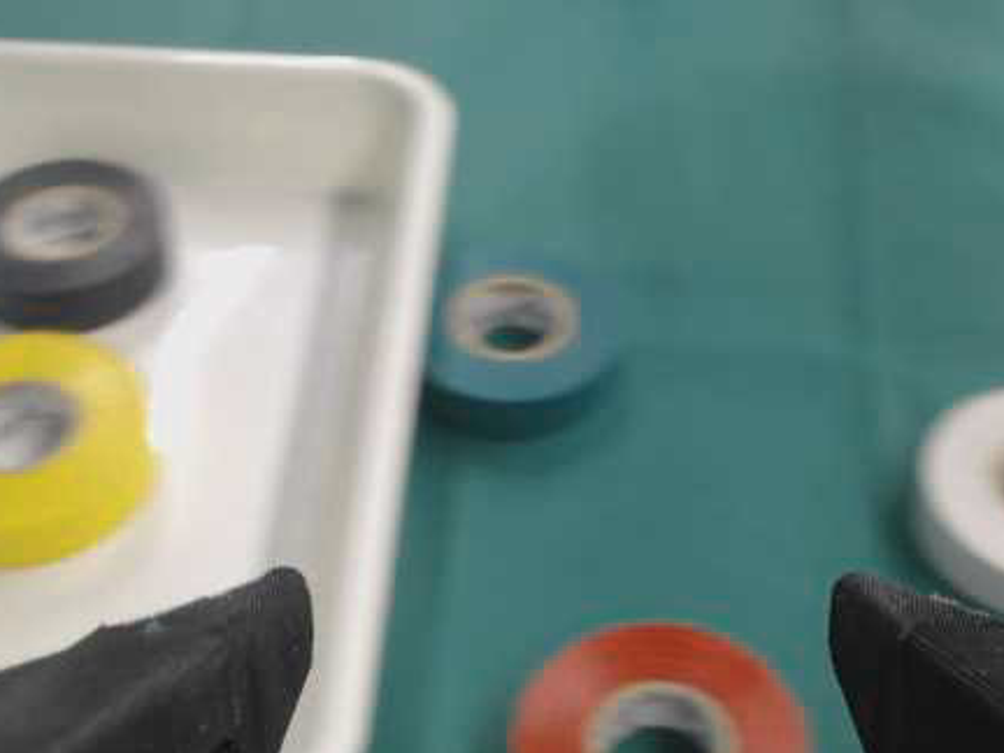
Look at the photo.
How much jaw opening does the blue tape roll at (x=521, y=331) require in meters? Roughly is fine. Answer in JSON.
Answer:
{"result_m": 0.06}
